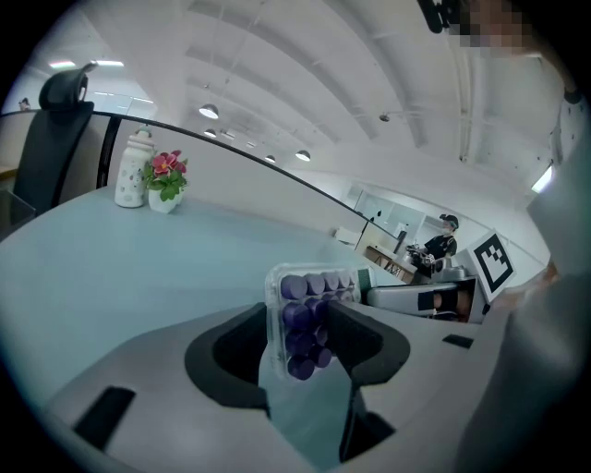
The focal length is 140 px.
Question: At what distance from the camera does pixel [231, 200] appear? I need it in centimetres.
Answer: 56.9 centimetres.

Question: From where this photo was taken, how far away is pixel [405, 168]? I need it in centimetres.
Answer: 287.5 centimetres.

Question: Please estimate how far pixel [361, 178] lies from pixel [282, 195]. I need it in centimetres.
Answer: 397.6 centimetres.

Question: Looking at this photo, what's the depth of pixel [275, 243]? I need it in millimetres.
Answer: 429 millimetres.

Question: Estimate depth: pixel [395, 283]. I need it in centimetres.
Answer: 54.9 centimetres.

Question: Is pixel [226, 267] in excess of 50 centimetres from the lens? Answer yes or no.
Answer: No.

